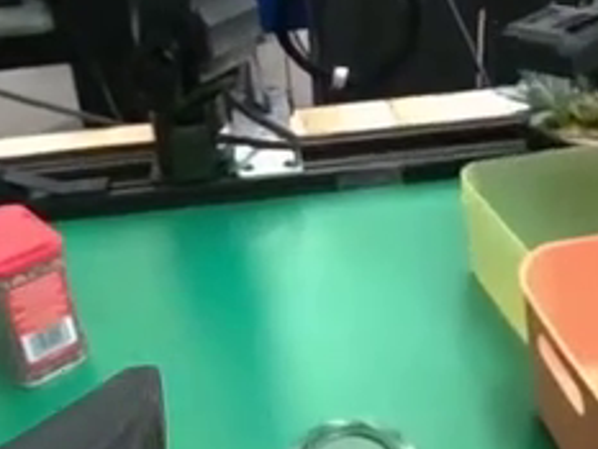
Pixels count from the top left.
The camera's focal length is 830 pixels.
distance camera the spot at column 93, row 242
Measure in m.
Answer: 0.619 metres from the camera.
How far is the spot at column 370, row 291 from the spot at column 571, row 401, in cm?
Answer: Close to 19.9 centimetres.
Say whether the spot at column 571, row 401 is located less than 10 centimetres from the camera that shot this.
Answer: No
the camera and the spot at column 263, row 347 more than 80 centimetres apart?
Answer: No
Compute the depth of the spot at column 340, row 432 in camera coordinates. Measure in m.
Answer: Roughly 0.271 metres.
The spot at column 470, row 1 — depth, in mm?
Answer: It's roughly 2342 millimetres from the lens.
